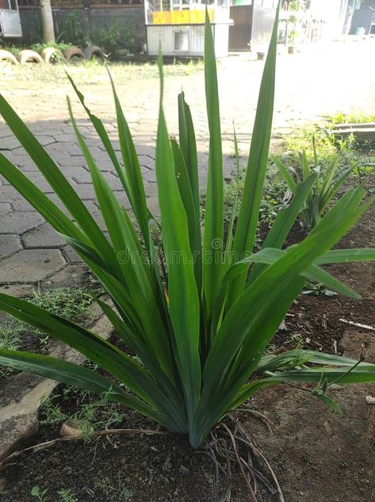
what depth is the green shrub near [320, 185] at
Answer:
approximately 2.59 m
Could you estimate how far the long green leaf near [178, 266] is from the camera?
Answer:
approximately 1.27 m
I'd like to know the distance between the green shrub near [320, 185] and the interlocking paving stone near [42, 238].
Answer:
approximately 1.21 m
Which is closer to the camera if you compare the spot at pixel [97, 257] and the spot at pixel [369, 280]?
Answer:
the spot at pixel [97, 257]
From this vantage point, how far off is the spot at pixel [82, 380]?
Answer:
approximately 1.52 m
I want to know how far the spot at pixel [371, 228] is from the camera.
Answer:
approximately 2.68 m
